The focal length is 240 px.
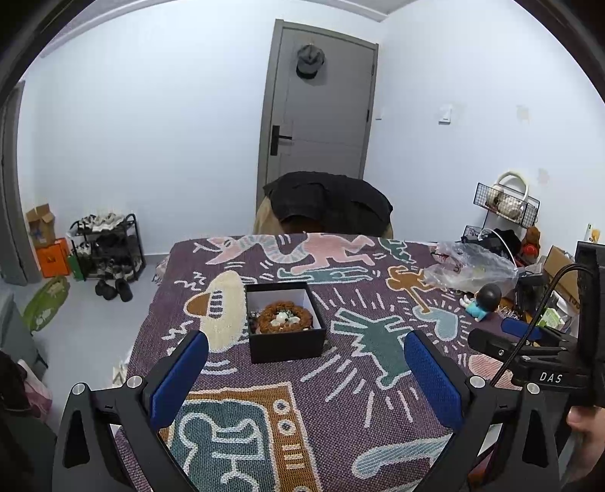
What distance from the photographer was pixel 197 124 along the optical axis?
1421mm

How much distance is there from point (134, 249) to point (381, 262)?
1838 millimetres

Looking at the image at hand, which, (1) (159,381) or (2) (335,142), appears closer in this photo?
(1) (159,381)

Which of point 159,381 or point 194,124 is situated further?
point 194,124

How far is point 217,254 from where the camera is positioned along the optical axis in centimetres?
55.4

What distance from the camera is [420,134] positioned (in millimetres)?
1210

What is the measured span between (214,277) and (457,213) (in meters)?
1.139

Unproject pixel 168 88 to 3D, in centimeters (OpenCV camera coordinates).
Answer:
(-96.9, -117.0, 121.9)

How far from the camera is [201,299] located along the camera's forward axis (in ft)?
1.327

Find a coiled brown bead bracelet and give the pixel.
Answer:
(284,322)

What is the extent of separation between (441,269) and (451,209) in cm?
69.5

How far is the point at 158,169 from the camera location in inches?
57.46

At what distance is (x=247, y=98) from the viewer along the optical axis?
1.437m

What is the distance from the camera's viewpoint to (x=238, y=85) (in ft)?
4.494

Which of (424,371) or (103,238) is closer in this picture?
(424,371)

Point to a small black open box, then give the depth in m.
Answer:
[288,343], 0.289 m

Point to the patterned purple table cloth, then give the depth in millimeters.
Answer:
(341, 398), 253 millimeters

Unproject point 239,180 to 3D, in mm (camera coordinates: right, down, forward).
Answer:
(-474, -502, 1701)

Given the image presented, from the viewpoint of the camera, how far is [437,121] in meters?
1.052

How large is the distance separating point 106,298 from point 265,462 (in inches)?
70.71
